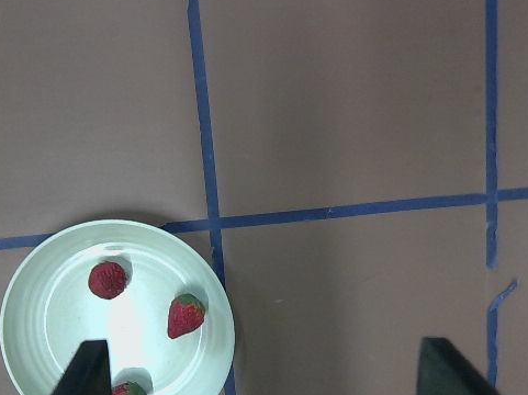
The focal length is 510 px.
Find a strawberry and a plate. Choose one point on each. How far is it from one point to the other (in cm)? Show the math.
Strawberry: pixel (187, 311), depth ≈ 41.9 cm
Plate: pixel (49, 312), depth ≈ 44.4 cm
Offset across the image ≈ 12.1 cm
Depth offset = 44.4 - 41.9 = 2.5 cm
Distance = √(offset across the image² + depth offset²) = √(12.1² + 2.5²) = 12.4 cm
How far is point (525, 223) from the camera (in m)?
0.44
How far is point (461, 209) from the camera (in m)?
0.44
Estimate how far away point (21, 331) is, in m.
0.44
